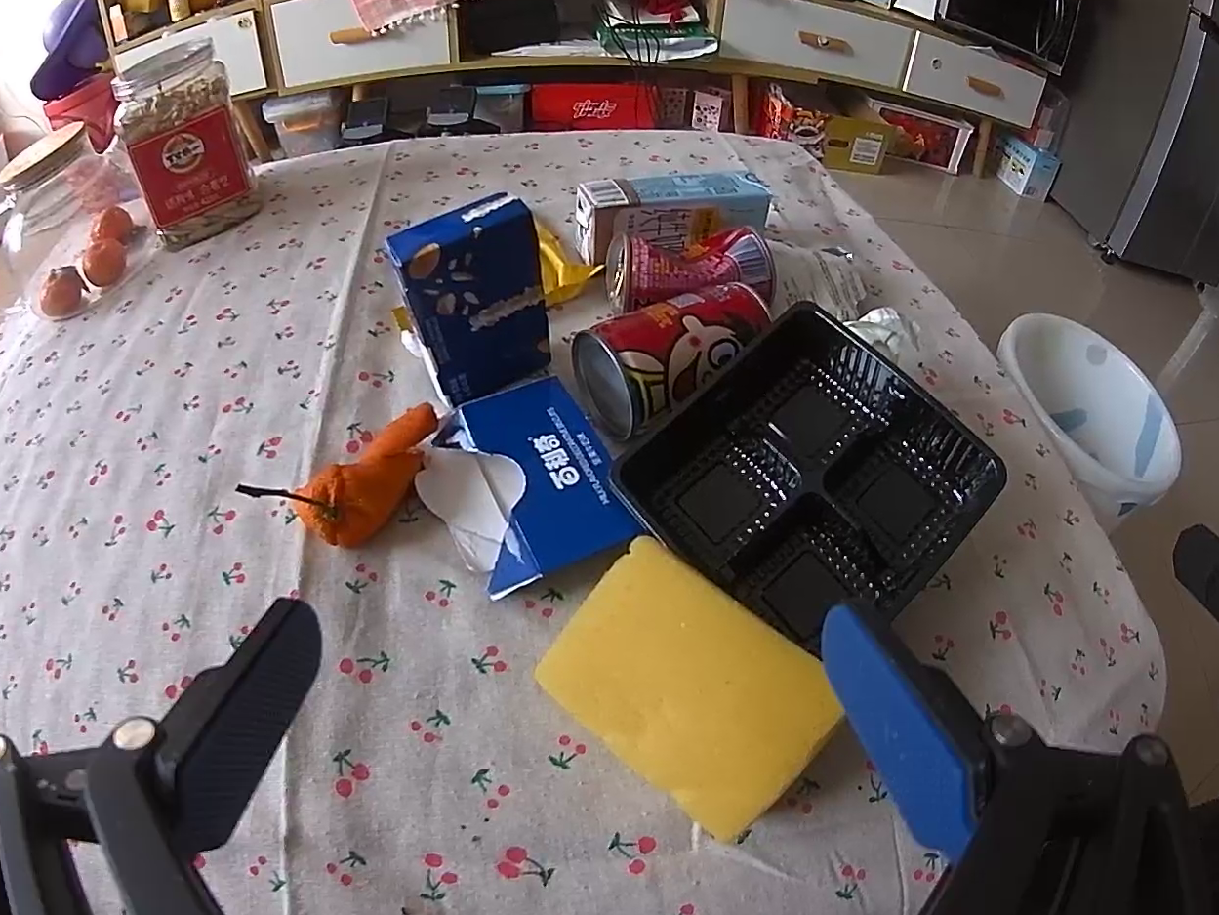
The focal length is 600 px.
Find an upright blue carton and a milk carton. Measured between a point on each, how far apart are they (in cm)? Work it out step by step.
Upright blue carton: pixel (473, 296), depth ≈ 24.4 cm
Milk carton: pixel (673, 208), depth ≈ 32.8 cm
Offset in the image plane ≈ 12.5 cm
Depth offset = 32.8 − 24.4 = 8.4 cm
Distance = √(offset in the image plane² + depth offset²) = √(12.5² + 8.4²) = 15.1 cm
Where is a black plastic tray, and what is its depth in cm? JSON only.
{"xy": [810, 477], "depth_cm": 20.8}
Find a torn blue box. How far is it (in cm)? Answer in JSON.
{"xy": [542, 486], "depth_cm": 23.3}
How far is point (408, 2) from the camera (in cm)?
89.7
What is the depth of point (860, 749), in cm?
17.8
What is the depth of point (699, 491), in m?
0.236
